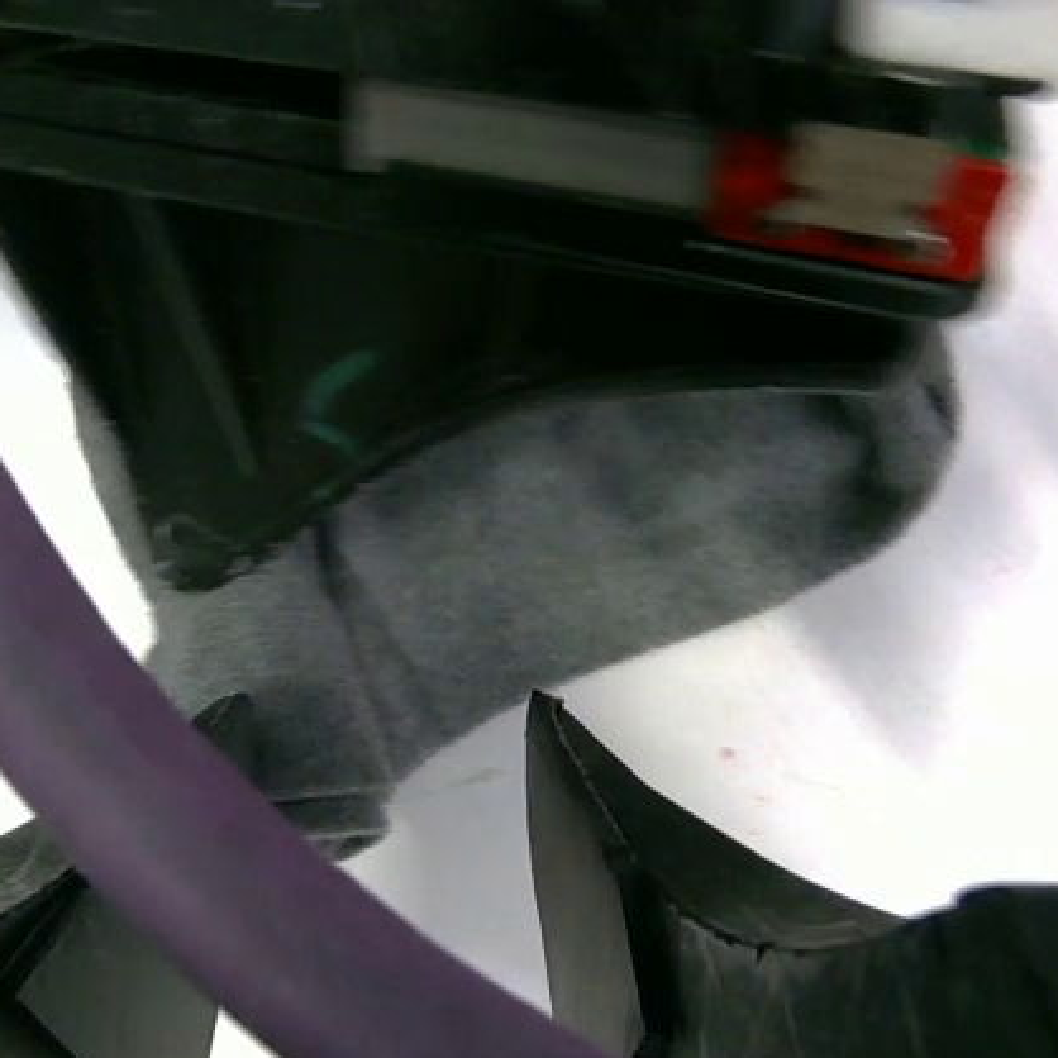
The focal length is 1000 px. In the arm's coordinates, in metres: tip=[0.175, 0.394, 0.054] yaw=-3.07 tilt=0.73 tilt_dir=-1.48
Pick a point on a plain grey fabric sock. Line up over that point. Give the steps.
Plain grey fabric sock: pixel (578, 535)
Spot straight below the gripper: (397, 670)
Error right in the picture ≈ 0.033 m
Error up in the picture ≈ 0.025 m
Picture right, in the arm's axes = (cos(yaw), sin(yaw)) = (cos(-3.07), sin(-3.07)) = (-0.997, -0.072)
Picture up, in the arm's axes = (-sin(yaw), cos(yaw)) = (0.072, -0.997)
Move = error right × picture right + error up × picture up = 0.033 × (-0.997, -0.072) + 0.025 × (0.072, -0.997) = (-0.031, -0.027) m
New position = tip + move = (0.175, 0.394) + (-0.031, -0.027) = (0.144, 0.367) m
Length of the move = √((-0.031)² + (-0.027)²) = 0.041 m
Lined up already (within 0.02 m)? 0.041 ≥ 0.02, so no
